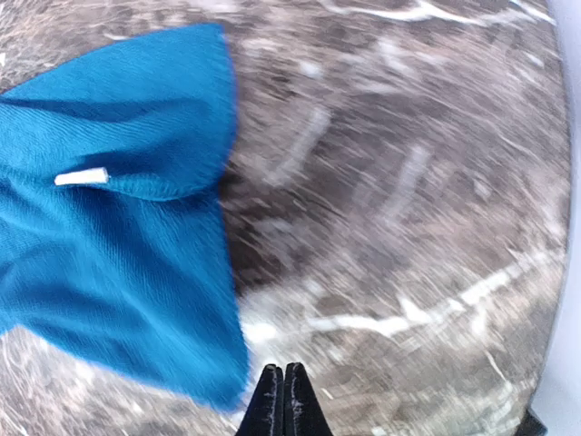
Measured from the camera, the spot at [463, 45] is 13.4 centimetres away.
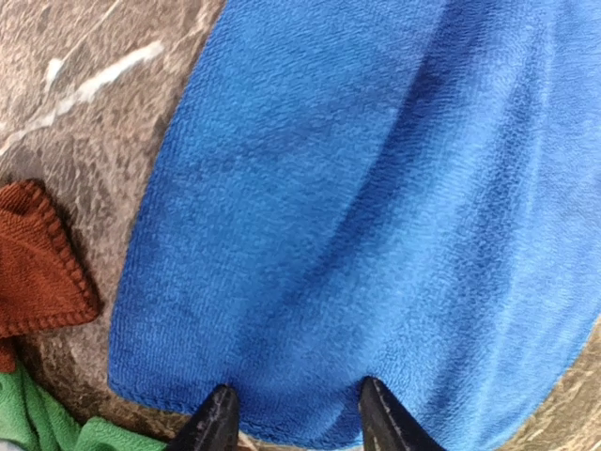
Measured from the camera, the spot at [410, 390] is 9.2 centimetres away.
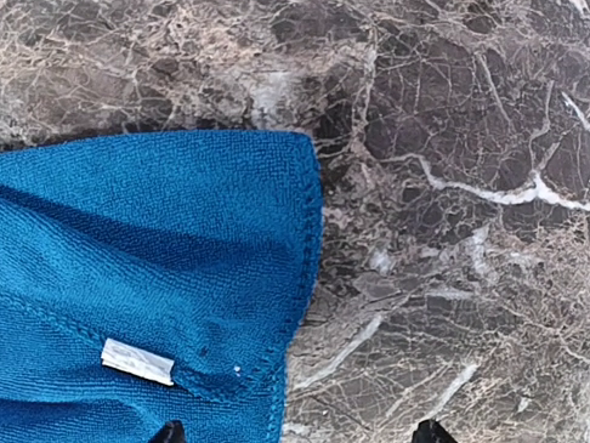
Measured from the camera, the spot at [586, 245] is 16.6 centimetres away.
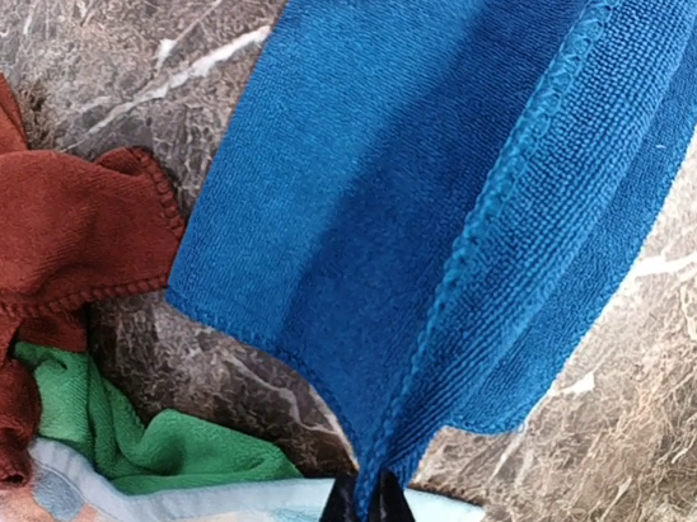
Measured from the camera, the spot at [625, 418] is 12.7 centimetres away.
